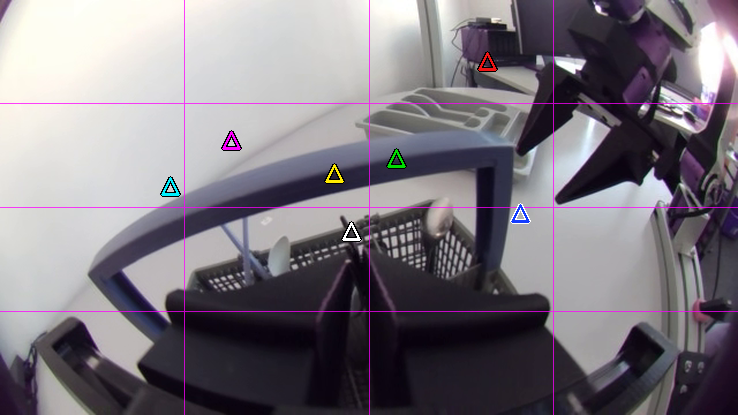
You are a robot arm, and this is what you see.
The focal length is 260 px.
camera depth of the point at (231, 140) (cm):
60.5
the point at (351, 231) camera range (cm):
20.1
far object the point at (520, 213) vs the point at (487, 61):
point at (487, 61)
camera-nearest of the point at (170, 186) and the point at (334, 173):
point at (334, 173)
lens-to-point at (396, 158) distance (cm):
8.5
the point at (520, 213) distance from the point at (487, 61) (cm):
108.4
